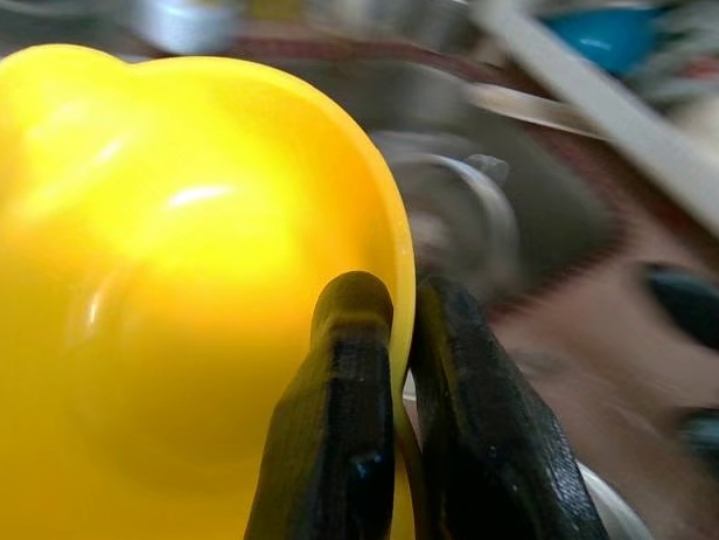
(1) camera to the point at (x=385, y=296) distance pls
Solution: Approx. 0.087 metres
(2) For this image, determine the depth of the point at (x=39, y=118).
Solution: Approx. 0.121 metres
(3) From the camera, how far is the point at (x=319, y=208)?
Solution: Approx. 0.127 metres
(4) Work out how far the point at (x=363, y=345) is from the point at (x=39, y=118).
Solution: Approx. 0.110 metres
(5) How far into the scene is the point at (x=371, y=19), counting from the camera?
Solution: Approx. 0.509 metres
(6) Does the point at (x=363, y=345) fall at a range of less than 0.15 metres from the camera?
Solution: Yes
